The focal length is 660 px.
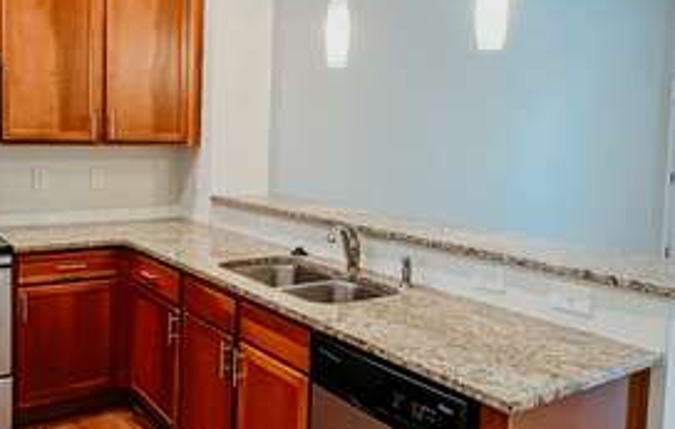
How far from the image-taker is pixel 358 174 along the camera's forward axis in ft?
16.4

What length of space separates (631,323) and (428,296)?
2.27 ft

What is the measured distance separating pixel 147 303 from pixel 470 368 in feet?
6.18

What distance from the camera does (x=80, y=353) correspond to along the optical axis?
325 cm

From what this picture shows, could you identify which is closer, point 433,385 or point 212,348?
point 433,385

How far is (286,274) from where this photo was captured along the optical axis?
3024 millimetres

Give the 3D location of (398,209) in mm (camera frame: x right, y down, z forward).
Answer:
(445, -57, 5364)

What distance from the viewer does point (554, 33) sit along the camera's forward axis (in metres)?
6.51

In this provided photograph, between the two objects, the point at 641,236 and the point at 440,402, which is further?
the point at 641,236

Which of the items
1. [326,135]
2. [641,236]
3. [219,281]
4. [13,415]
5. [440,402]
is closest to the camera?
[440,402]

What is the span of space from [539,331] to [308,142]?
279 centimetres

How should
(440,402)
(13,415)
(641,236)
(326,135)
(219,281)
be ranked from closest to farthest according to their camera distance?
(440,402), (219,281), (13,415), (326,135), (641,236)

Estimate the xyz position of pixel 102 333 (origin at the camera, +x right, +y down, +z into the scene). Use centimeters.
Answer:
(-121, 60, 332)

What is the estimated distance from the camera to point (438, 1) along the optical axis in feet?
17.5

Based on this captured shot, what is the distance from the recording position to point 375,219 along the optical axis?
10.1 feet

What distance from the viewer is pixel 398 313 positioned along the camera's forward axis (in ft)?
7.40

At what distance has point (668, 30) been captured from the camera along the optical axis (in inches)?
307

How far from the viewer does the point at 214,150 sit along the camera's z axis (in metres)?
3.82

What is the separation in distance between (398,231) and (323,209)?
29.0 inches

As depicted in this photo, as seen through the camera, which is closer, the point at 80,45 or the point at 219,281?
the point at 219,281

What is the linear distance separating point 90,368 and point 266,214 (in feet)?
3.87

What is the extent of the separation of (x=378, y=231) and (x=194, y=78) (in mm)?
1644

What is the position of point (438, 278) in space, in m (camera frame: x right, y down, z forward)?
(0.36, 0.23, 2.58)
